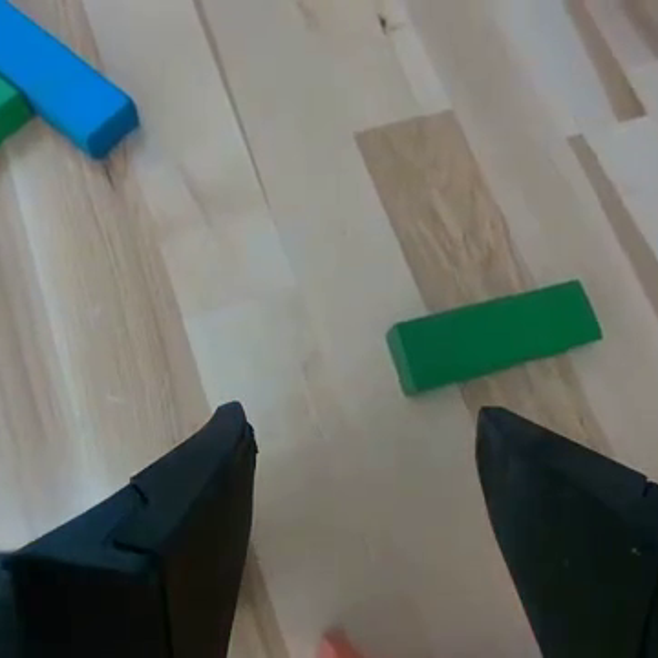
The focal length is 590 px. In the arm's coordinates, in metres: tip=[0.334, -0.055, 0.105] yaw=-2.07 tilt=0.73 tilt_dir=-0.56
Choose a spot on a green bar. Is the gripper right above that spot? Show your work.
Green bar: pixel (492, 339)
Going straight down, the gripper lands at: (326, 497)
Error right in the image ≈ 0.058 m
Error up in the image ≈ 0.053 m
Image right, in the arm's axes = (cos(yaw), sin(yaw)) = (cos(-2.07), sin(-2.07)) = (-0.479, -0.878)
Image up, in the arm's axes = (-sin(yaw), cos(yaw)) = (0.878, -0.479)
Move = error right × image right + error up × image up = 0.058 × (-0.479, -0.878) + 0.053 × (0.878, -0.479) = (0.019, -0.076) m
Goal = tip + move = (0.334, -0.055) + (0.019, -0.076) = (0.353, -0.131) m
Length of the move = √(0.019² + (-0.076)²) = 0.078 m
Lined up (within 0.02 m)? 0.078 ≥ 0.02, so no
